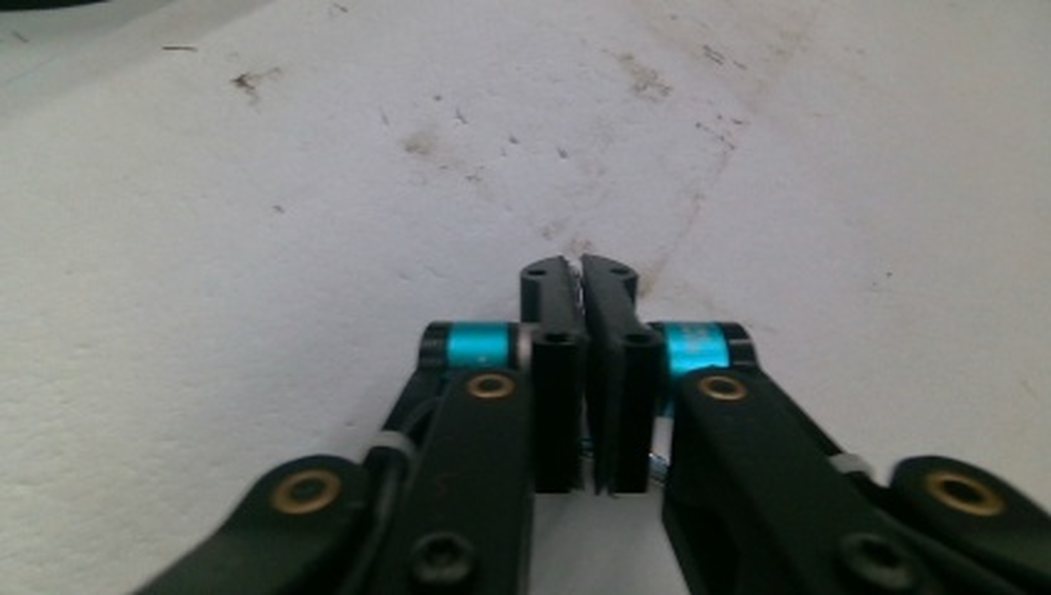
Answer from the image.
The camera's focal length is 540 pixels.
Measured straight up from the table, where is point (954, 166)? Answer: 0.0 inches.
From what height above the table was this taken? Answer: 4.4 inches.
